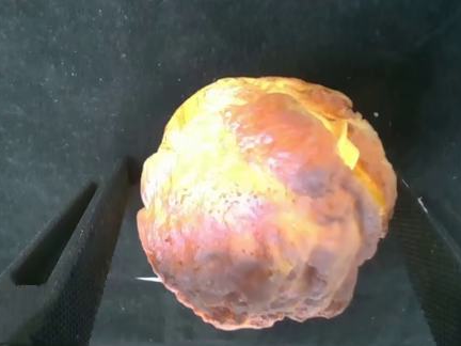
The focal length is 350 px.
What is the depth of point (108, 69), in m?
0.102
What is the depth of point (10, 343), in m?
0.064
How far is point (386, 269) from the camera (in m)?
0.160
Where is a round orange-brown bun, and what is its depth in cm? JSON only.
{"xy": [268, 176], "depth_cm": 7.6}
